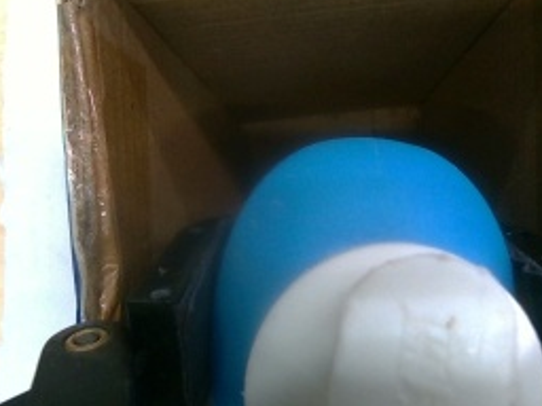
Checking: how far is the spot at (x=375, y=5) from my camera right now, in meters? About 0.112 meters.
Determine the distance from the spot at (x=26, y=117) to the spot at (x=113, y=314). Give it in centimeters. About 23.1 centimeters.
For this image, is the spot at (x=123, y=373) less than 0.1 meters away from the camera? yes
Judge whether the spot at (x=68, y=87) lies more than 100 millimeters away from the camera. no
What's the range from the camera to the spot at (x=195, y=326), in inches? I'd estimate 2.9 inches.
